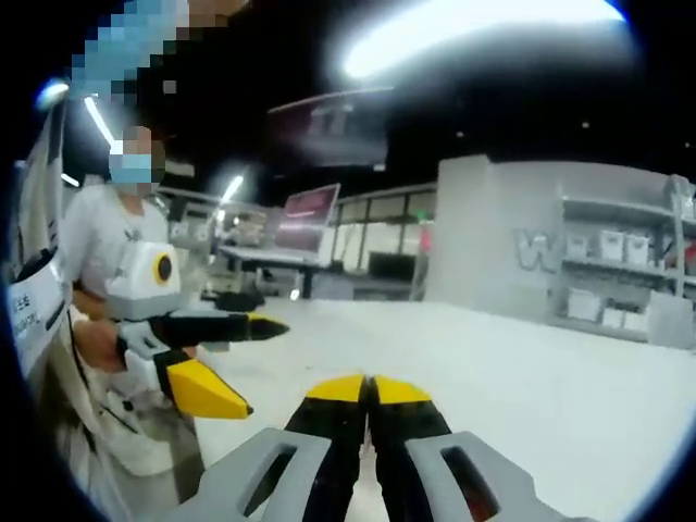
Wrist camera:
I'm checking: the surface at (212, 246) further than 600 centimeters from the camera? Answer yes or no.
no
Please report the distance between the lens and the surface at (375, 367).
31.3 centimeters
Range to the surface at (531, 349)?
43.5 centimeters
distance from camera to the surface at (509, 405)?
20.4 centimeters
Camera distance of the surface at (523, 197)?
204.6 centimeters
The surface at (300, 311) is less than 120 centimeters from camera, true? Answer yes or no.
yes
